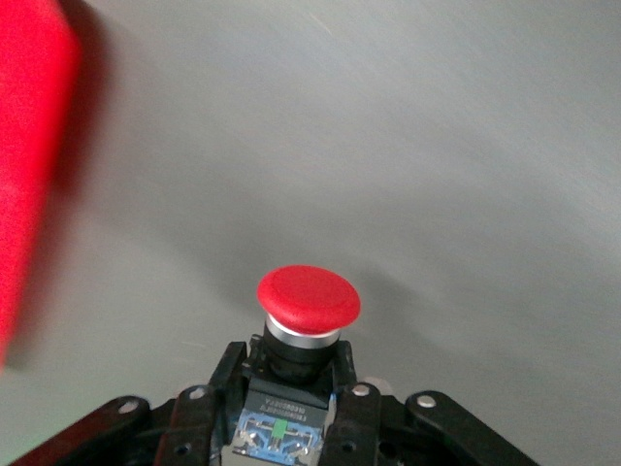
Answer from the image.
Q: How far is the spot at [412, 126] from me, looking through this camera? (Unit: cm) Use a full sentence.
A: Seen from the camera, the spot at [412, 126] lies at a depth of 18.1 centimeters.
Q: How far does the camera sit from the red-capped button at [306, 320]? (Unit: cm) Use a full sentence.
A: The red-capped button at [306, 320] has a depth from the camera of 12.9 centimeters.
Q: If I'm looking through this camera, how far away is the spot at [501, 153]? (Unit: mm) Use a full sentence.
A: The distance from the camera to the spot at [501, 153] is 174 millimeters.
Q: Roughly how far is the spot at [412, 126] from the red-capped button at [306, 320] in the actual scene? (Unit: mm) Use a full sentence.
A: The red-capped button at [306, 320] lies at a distance from the spot at [412, 126] of about 109 millimeters.
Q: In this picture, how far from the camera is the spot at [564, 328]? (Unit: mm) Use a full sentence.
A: From where the picture was taken, the spot at [564, 328] is about 190 millimeters away.
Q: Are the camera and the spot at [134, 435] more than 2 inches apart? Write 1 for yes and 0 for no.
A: 1
